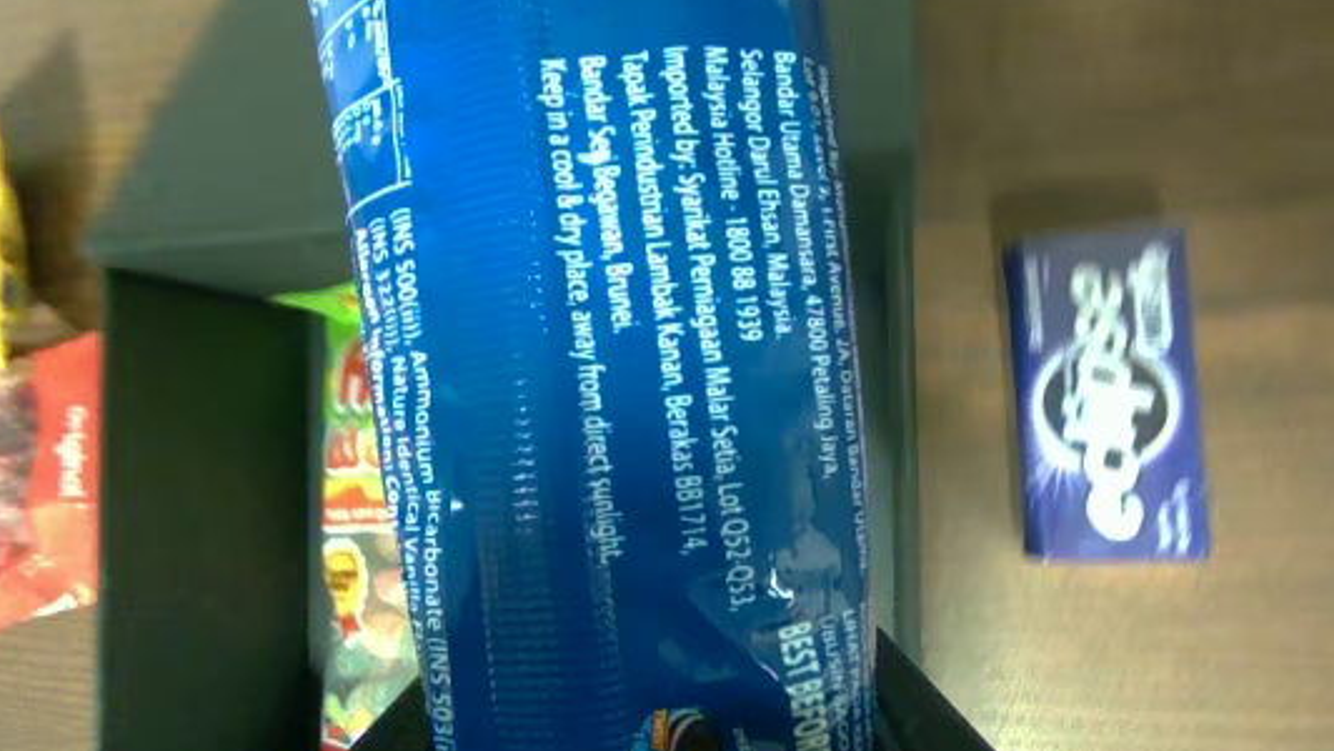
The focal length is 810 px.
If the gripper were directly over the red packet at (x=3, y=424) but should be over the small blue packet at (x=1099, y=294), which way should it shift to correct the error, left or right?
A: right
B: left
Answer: A
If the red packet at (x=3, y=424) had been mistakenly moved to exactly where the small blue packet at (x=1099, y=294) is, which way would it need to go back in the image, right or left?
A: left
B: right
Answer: A
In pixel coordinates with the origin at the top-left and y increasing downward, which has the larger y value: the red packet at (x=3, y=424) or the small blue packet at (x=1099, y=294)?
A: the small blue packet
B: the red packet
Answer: B
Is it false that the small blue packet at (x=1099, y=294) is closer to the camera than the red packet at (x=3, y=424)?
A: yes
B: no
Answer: B
